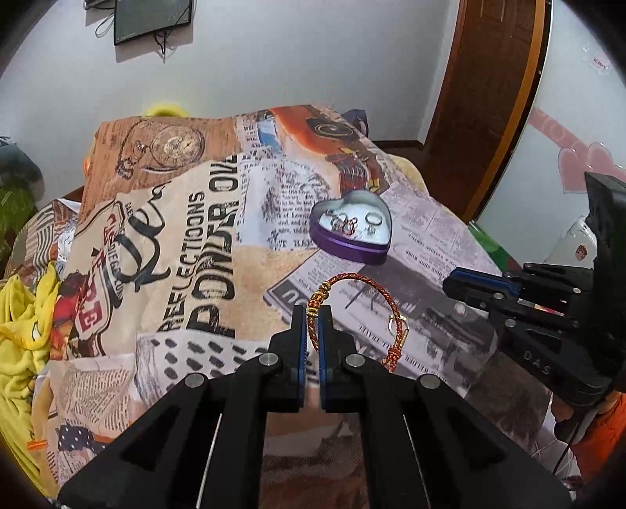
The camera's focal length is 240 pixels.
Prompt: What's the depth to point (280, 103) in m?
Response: 1.221 meters

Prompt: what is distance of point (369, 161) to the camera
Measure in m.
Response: 0.472 meters

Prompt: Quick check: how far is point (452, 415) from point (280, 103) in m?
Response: 1.511 meters

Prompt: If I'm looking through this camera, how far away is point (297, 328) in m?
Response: 0.098 meters

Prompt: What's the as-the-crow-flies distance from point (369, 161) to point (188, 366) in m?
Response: 0.476 meters

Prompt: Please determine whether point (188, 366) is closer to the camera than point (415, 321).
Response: Yes

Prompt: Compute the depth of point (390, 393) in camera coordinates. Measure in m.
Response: 0.061 meters

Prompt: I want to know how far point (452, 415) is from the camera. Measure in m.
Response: 0.050 meters

